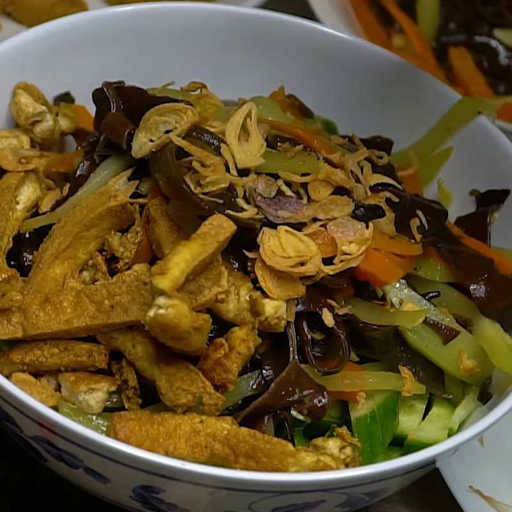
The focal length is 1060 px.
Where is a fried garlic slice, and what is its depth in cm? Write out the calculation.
Position in the image: (246, 137)
Endpoints: (242, 105), (248, 168)
Size in pixels = sqrt((248 - 242)**2 + (168 - 105)**2) = 63 px
Actual size ~ 1.8 cm
Distance = focal length * actual size / size in pixels = 1060 * 1.8 / 63 = 30.3 cm
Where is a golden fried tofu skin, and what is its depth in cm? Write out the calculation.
Position in the image: (230, 443)
Endpoints: (111, 426), (359, 461)
Size in pixels = sqrt((359 - 111)**2 + (461 - 426)**2) = 250 px
Actual size ~ 6.1 cm
Distance = focal length * actual size / size in pixels = 1060 * 6.1 / 250 = 25.9 cm
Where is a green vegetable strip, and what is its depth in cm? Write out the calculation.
Position in the image: (362, 381)
Endpoints: (306, 371), (425, 388)
Size in pixels = sqrt((425 - 306)**2 + (388 - 371)**2) = 120 px
Actual size ~ 3.2 cm
Distance = focal length * actual size / size in pixels = 1060 * 3.2 / 120 = 28.3 cm
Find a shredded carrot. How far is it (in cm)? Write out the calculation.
Position in the image: (304, 137)
Endpoints: (262, 120), (337, 152)
Size in pixels = sqrt((337 - 262)**2 + (152 - 120)**2) = 82 px
Actual size ~ 2.5 cm
Distance = focal length * actual size / size in pixels = 1060 * 2.5 / 82 = 32.3 cm
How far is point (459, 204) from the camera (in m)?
0.352
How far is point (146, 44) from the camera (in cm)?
35.8
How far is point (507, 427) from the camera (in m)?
0.317
